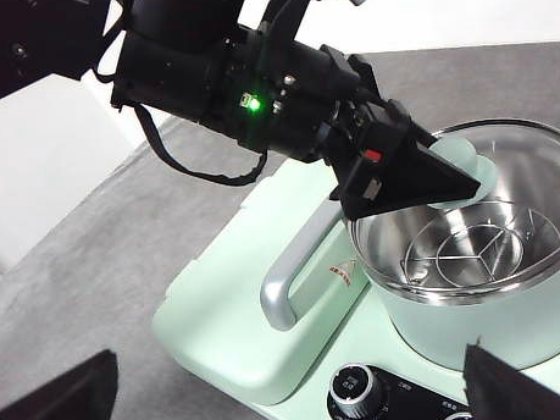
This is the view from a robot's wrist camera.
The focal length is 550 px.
lateral delta fingertips to the knob at [355, 387]
I need it in inches.
Right: 1.8 in.

L/R offset to the lid from the tips (inches)?
Right: 5.9 in.

With 20 in more along my pointing direction, would I still be short of the lid?
No.

Tell me how much farther the gripper must advance to line up with the knob at [355, 387]. I need it in inches.
About 8.4 in.

